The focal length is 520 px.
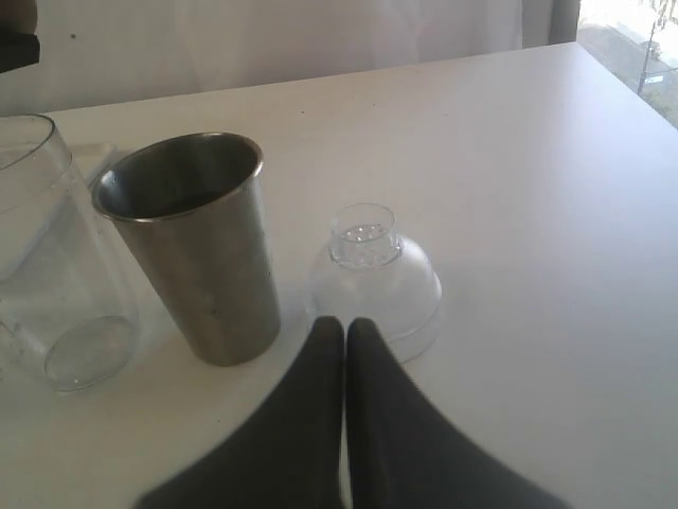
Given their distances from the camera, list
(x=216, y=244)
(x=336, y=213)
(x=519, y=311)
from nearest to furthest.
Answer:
(x=216, y=244), (x=519, y=311), (x=336, y=213)

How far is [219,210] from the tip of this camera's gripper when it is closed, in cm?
15.5

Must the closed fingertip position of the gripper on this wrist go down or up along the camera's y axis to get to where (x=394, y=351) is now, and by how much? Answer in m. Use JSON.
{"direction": "down", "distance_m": 0.040}

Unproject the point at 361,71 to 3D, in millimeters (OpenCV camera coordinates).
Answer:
(34, -230, 756)

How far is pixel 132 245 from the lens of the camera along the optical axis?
0.876ft

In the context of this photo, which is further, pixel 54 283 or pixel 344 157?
pixel 344 157

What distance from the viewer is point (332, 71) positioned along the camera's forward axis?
2.476ft

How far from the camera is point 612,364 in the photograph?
11.74 inches

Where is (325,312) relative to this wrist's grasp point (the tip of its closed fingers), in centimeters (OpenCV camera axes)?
(-0.9, 1.9, 22.0)

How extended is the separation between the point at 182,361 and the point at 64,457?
0.270 feet

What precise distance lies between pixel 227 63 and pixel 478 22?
1.160 feet

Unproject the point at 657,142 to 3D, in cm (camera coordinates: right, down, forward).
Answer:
(29.0, -8.0, 47.9)

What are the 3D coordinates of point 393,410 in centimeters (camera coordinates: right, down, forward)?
(0.8, 2.7, 8.0)

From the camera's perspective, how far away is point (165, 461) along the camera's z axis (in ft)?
0.942

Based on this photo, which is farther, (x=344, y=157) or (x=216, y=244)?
(x=344, y=157)

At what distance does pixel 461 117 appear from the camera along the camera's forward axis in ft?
1.896

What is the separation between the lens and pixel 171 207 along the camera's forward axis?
1.039ft

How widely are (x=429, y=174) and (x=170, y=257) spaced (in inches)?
11.49

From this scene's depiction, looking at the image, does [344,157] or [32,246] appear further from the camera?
[344,157]

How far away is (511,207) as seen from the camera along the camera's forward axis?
1.416 ft

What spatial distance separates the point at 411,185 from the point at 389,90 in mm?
231

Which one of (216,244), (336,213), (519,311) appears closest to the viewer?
(216,244)

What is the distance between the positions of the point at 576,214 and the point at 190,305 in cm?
30.0

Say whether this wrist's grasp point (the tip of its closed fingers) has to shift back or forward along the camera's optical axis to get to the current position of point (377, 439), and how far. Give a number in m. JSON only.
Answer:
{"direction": "back", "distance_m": 0.048}

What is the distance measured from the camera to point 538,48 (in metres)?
0.711

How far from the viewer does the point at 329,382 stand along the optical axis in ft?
0.290

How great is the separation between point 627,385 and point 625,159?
0.821 feet
